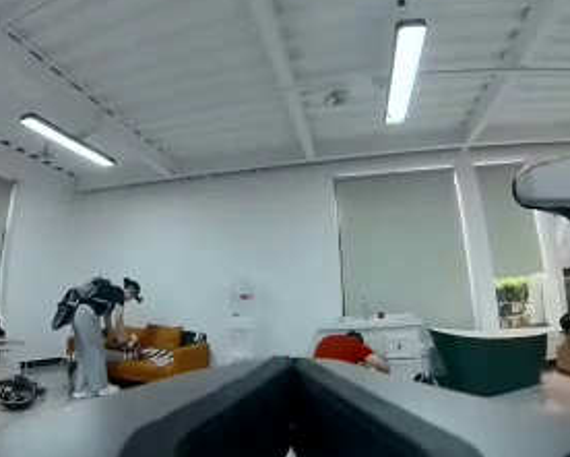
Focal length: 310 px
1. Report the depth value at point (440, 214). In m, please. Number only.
3.393
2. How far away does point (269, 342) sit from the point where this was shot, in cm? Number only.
340.1
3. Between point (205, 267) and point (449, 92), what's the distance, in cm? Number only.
327.4
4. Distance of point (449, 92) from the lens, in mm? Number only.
2568
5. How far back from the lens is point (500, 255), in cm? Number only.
317.1
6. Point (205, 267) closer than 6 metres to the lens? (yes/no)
Yes.
